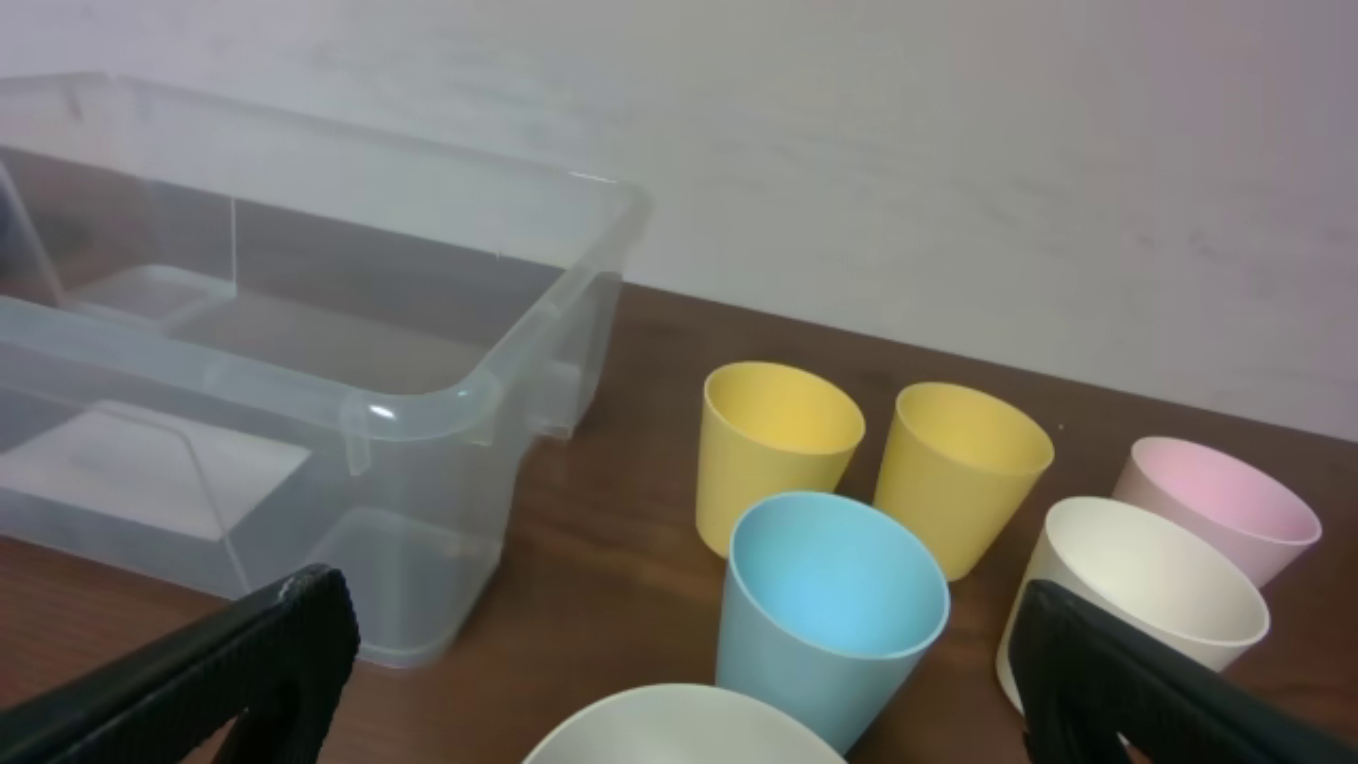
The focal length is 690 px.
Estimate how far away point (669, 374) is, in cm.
49.6
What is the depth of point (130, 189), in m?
0.450
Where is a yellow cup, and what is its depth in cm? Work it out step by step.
Location: (786, 425)
Endpoints: (699, 455), (844, 468)
Size in the image = sqrt((844 - 699)**2 + (468 - 455)**2) = 146 px
Physical size ~ 6.8 cm
Distance = focal length * physical size / size in the image = 690 * 6.8 / 146 = 32.1 cm
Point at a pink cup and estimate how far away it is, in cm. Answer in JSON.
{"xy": [1238, 495], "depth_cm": 34.0}
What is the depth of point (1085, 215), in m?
0.537
